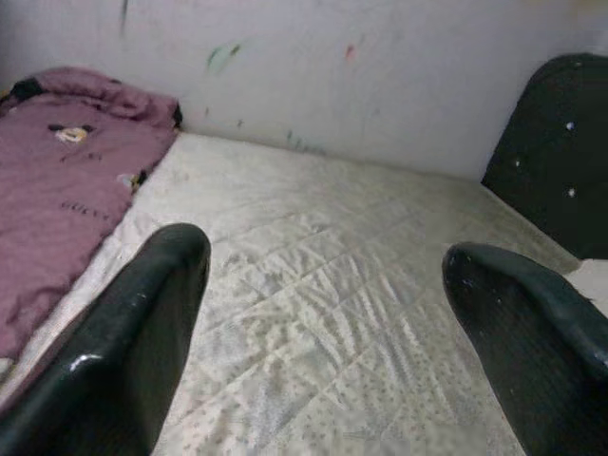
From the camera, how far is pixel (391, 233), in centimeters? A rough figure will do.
Roughly 106 cm
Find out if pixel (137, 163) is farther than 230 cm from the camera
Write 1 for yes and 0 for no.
0
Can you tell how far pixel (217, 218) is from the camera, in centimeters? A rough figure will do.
Roughly 92 cm
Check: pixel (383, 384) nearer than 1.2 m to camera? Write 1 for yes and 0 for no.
1
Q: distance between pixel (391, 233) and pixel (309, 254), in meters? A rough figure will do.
Roughly 0.30 m
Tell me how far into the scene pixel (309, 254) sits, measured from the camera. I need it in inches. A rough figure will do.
Roughly 34 in
